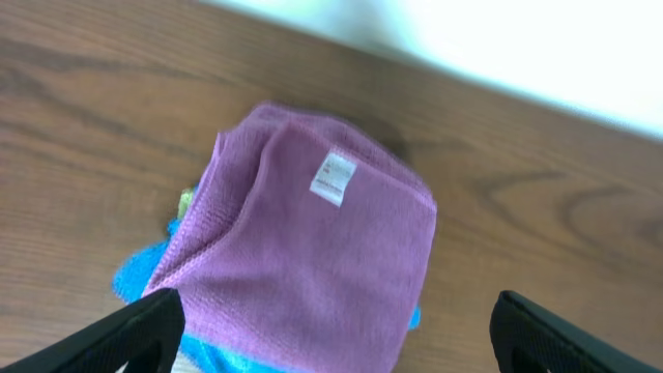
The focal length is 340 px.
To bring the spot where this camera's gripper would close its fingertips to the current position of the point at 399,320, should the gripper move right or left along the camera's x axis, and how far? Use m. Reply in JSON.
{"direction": "right", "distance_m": 0.040}

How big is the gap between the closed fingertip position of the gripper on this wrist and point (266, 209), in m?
0.099

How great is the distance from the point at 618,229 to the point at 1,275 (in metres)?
0.530

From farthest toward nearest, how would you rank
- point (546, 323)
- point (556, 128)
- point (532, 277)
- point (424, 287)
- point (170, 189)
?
1. point (556, 128)
2. point (532, 277)
3. point (424, 287)
4. point (170, 189)
5. point (546, 323)

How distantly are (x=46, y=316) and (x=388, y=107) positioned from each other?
30.4 cm

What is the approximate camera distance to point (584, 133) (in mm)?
352

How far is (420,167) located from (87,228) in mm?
267

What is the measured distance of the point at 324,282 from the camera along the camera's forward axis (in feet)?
0.636

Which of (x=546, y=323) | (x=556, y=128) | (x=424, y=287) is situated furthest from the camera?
(x=556, y=128)

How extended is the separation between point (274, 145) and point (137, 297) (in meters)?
0.107

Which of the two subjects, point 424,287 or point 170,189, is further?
point 424,287

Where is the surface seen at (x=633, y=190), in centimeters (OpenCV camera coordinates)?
(31.9, 0.3, 35.4)

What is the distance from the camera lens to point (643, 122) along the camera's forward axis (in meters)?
0.366

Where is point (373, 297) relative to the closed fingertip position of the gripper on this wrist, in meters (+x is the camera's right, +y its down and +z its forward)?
(0.024, 0.031, 0.101)

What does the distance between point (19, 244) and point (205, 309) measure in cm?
16.7

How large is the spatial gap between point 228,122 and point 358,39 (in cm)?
14.3

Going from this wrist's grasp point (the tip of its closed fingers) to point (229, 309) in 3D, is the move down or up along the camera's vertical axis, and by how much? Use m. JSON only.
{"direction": "down", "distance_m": 0.028}

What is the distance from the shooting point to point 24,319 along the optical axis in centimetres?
22.4

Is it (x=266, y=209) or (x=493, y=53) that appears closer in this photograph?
(x=266, y=209)

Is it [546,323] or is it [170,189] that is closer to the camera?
[546,323]

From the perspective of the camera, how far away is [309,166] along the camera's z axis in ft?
0.653

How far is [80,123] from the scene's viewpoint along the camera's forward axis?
0.815 feet

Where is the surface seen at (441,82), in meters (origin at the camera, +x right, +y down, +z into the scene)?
(0.103, -0.101, 0.322)

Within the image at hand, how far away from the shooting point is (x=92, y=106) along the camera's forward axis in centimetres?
25.2

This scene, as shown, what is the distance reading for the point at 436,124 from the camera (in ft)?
1.029

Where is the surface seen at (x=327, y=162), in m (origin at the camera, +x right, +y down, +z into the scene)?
(-0.004, -0.015, 0.202)

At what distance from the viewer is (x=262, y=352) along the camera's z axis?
0.175m
